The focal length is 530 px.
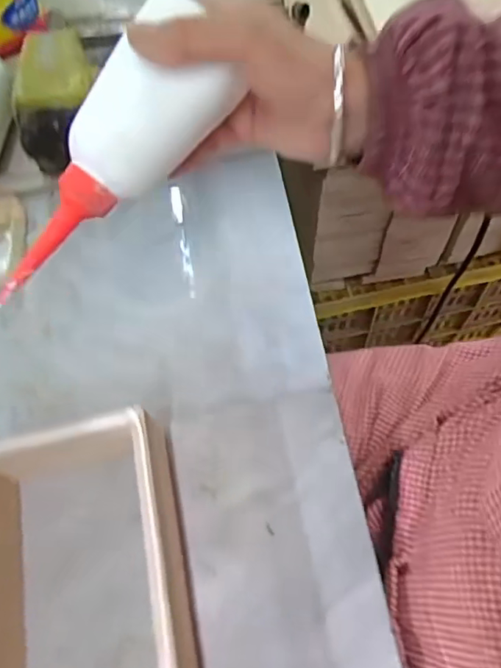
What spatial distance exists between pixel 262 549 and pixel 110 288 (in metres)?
0.217

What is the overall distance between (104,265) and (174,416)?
0.437ft

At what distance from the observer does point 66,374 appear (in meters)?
0.378

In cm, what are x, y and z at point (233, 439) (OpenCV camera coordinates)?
(-1.0, 6.9, 34.3)

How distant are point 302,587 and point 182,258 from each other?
0.242 m

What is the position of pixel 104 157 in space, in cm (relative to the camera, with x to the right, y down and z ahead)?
(-7.3, -8.8, 27.9)

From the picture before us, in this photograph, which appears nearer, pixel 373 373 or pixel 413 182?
pixel 413 182

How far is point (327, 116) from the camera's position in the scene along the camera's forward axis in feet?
0.936

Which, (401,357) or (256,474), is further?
(401,357)

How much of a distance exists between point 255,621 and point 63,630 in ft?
0.348

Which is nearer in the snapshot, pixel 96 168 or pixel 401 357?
pixel 96 168

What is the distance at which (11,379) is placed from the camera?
379 mm

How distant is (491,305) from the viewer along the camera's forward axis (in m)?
0.951

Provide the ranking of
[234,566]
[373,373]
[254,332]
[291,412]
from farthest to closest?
[373,373], [254,332], [291,412], [234,566]

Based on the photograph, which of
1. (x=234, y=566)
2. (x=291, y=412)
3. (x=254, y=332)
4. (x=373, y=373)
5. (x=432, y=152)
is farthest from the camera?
(x=373, y=373)

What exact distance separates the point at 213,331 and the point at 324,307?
45.9 centimetres

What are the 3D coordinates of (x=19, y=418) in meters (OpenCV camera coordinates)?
(-0.154, 0.058, 0.365)

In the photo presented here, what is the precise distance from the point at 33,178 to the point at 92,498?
265mm

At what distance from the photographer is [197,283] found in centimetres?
40.0

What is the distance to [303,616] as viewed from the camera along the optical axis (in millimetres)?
293

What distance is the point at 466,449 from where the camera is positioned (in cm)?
30.1

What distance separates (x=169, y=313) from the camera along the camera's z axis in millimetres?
394

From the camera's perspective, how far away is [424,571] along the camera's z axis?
0.981ft
